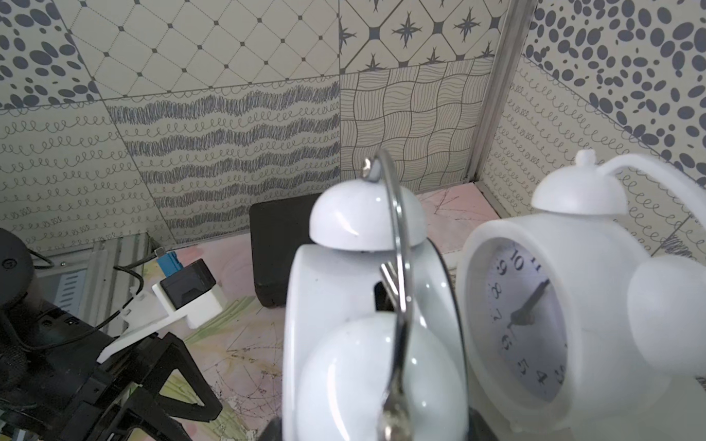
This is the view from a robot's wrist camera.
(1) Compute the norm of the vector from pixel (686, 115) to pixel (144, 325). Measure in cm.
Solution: 61.5 cm.
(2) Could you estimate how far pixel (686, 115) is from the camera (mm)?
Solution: 403 mm.
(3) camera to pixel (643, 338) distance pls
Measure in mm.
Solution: 106 mm.
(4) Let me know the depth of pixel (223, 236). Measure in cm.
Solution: 74.8 cm.
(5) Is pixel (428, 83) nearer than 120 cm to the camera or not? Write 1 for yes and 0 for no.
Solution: 1
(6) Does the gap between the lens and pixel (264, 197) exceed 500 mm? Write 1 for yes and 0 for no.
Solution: 1
